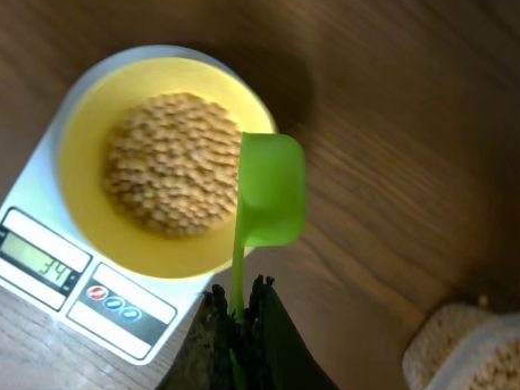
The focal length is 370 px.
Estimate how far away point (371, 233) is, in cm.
29.1
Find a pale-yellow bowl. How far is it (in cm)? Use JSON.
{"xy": [156, 257], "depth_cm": 21.9}
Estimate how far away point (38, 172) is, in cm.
25.2
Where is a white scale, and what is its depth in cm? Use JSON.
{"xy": [125, 308], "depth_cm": 27.1}
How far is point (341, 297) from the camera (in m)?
0.297
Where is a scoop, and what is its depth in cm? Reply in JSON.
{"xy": [271, 171], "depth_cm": 11.7}
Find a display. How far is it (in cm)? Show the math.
Location: (22, 251)
Edge pixels: (5, 241), (66, 278)
Span in the image = √((66 - 5)² + (278 - 241)²) = 71 px
Actual span ≈ 5.1 cm
Depth = focal length × actual span / span in the image = 370 × 5.1 / 71 = 26.6 cm
